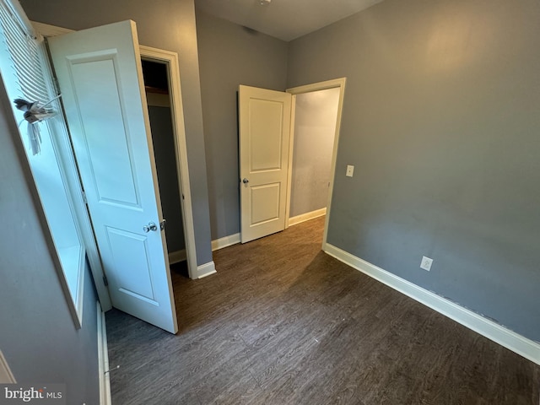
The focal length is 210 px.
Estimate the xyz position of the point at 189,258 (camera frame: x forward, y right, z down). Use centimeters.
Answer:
(218, -82, 57)

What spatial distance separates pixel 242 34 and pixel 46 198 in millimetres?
2386

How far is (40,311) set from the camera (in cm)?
71

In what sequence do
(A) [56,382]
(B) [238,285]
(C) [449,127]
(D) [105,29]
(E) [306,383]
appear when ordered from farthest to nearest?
(B) [238,285] → (C) [449,127] → (E) [306,383] → (D) [105,29] → (A) [56,382]

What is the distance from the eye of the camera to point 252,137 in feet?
8.77

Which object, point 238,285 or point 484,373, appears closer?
point 484,373

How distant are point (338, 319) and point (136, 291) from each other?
1651 millimetres

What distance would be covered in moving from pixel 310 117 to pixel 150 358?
10.9ft

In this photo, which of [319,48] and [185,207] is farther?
[319,48]

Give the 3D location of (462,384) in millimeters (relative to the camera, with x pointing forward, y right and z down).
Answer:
(1365, 1228, 1158)

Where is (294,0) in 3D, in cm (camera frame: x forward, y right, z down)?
(189, 21, -178)

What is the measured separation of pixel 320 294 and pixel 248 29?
2.96m

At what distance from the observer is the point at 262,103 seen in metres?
2.64

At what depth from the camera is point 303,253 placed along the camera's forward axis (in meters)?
2.79

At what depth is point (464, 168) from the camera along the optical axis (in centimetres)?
165

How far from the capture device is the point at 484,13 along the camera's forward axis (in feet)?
4.72

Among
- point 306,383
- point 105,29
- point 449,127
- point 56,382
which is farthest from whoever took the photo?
point 449,127

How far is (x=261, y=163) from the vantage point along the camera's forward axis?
285cm

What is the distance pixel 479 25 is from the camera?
1463 millimetres

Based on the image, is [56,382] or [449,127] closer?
[56,382]

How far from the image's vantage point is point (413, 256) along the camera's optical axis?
2.04 m

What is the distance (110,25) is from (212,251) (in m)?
2.08

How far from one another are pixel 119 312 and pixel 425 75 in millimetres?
3193
